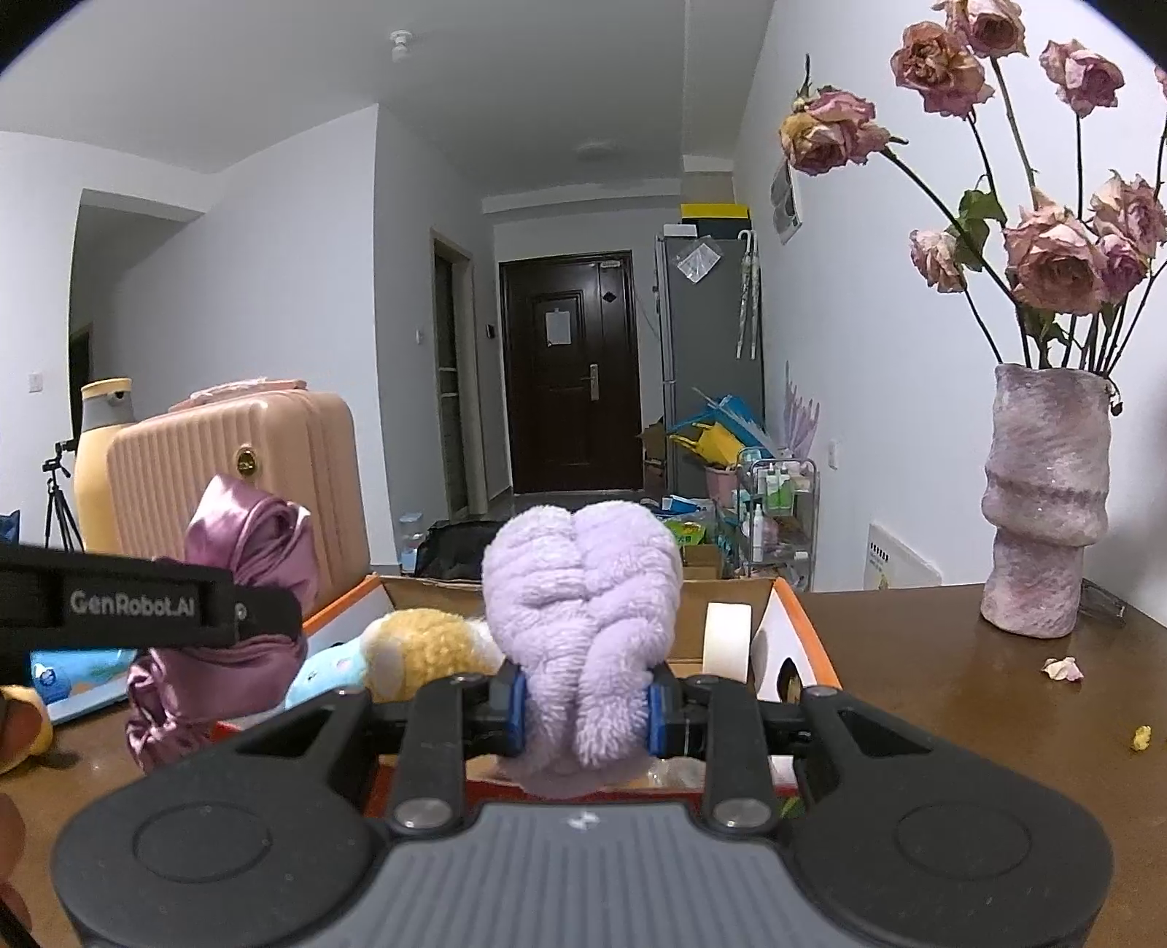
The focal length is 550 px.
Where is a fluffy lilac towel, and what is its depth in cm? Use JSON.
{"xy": [583, 583], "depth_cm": 13.1}
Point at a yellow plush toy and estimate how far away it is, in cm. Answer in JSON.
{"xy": [423, 645], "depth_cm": 22.2}
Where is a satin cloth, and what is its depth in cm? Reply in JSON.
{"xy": [247, 531], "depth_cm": 16.5}
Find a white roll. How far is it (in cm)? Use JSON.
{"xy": [729, 631], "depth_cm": 35.1}
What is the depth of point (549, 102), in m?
2.506
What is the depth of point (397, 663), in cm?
21.5
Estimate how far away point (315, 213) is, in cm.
236.3
